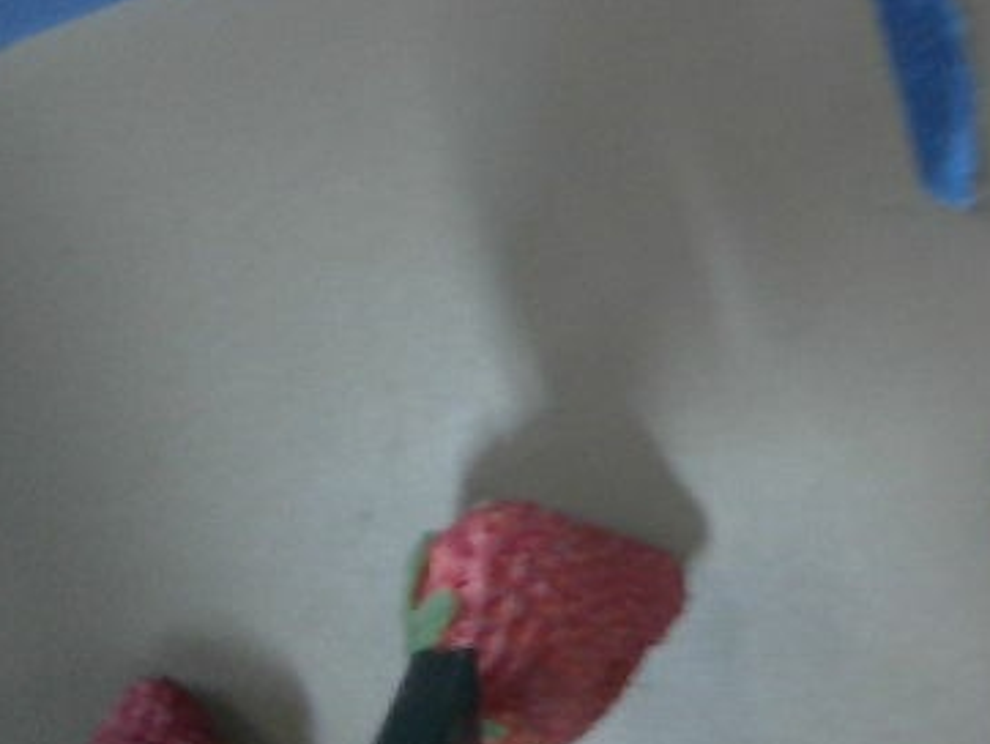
**Which side of the fingers is the strawberry at [556, 600] on, and how far over? Use a full sentence.**
Centering the tool tip on the strawberry at [556, 600] calls for a sideways translation of 0.027 metres to the left.

**Given the wrist camera frame, should the end effector be moved up or down to point directly at the strawberry at [556, 600]? Use a full sentence.**
Judging by the wrist camera, the tool tip reaches alignment with the strawberry at [556, 600] by moving up.

**Where along the depth axis is the strawberry at [556, 600], counting from the camera? Use a full sentence.**
The estimated depth of the strawberry at [556, 600] from the camera is 0.155 metres.

